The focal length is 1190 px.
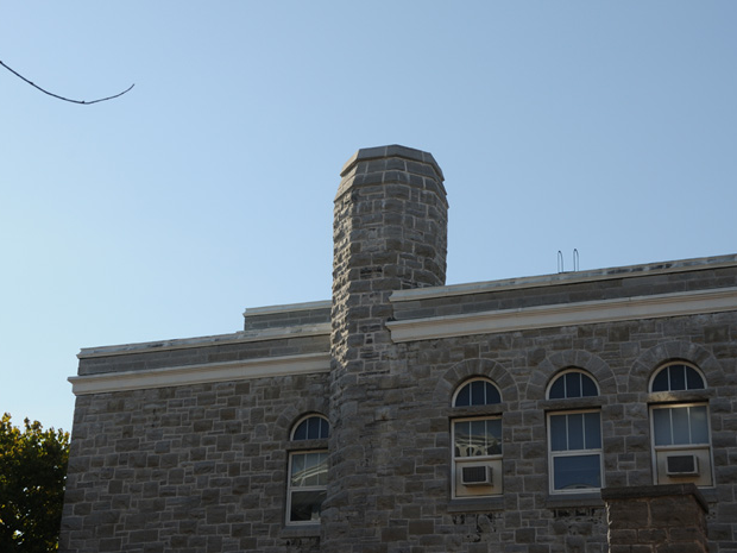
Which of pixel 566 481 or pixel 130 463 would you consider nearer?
pixel 566 481

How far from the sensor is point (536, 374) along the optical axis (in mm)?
18886

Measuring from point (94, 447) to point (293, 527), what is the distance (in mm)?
4411

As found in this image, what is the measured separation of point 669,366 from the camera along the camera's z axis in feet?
59.9

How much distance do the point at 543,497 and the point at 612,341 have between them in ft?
8.68

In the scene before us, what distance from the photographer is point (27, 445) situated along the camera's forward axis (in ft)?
87.1

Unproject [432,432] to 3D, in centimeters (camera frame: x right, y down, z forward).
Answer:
(102, 250, 1914)

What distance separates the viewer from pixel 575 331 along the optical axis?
1886 centimetres

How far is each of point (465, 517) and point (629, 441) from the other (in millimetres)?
2774

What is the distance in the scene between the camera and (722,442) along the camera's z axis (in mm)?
17407

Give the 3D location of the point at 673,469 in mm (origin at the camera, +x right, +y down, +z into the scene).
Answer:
(4488, 2835, 17585)

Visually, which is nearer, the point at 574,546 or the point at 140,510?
the point at 574,546

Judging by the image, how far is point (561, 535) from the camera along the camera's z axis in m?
17.8

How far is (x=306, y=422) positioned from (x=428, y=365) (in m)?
2.86

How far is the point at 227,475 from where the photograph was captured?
833 inches

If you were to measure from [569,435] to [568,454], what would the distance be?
0.99 ft

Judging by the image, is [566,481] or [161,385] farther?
[161,385]

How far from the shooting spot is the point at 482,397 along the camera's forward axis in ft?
63.3

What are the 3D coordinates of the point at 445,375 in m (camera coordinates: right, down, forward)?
(1.25, 1.61, 19.43)

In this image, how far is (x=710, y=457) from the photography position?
57.5ft

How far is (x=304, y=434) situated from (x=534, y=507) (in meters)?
4.77
